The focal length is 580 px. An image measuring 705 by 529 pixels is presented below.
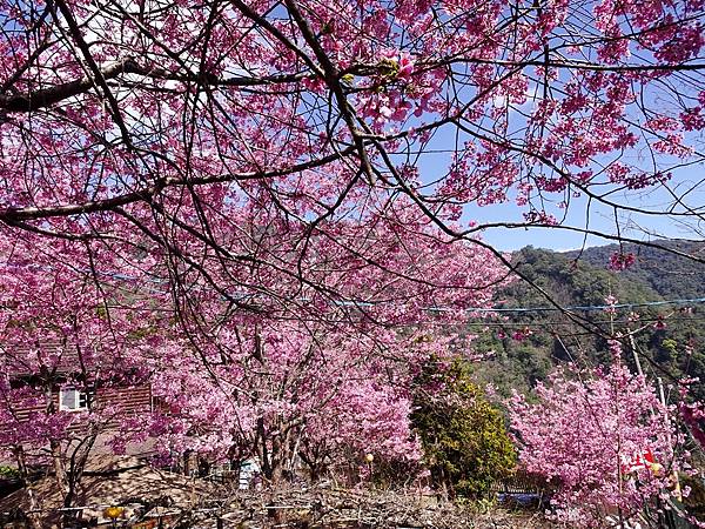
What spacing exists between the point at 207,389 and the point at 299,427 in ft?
4.79

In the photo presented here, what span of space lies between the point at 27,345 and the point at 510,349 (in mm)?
22045

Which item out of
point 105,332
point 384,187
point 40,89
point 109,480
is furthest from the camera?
point 109,480

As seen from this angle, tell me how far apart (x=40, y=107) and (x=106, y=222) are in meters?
1.68

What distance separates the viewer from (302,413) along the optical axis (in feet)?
23.7

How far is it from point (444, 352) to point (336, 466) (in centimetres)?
287

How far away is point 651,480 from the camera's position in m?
6.46

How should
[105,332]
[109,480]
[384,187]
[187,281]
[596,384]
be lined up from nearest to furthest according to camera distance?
[384,187] → [187,281] → [105,332] → [109,480] → [596,384]

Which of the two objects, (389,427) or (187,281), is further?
(389,427)

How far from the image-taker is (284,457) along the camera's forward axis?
7191mm

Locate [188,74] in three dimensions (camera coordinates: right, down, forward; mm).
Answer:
(-519, -601, 1826)

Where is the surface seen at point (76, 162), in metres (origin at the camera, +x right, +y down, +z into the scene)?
(-1.89, -0.70, 3.96)

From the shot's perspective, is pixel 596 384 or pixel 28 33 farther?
pixel 596 384

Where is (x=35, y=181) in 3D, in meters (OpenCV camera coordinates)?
(-2.41, -0.63, 4.39)

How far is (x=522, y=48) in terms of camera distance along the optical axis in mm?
2662

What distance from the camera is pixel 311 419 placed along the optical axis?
779 centimetres

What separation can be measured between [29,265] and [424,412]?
9725 millimetres

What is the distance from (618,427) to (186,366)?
5.03 meters

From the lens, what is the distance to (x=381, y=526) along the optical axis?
505 centimetres

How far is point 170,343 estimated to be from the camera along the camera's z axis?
6262 mm

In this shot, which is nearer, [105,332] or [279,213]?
[279,213]

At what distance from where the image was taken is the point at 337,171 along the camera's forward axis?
6.34m

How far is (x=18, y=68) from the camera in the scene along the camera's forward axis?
2.45 m
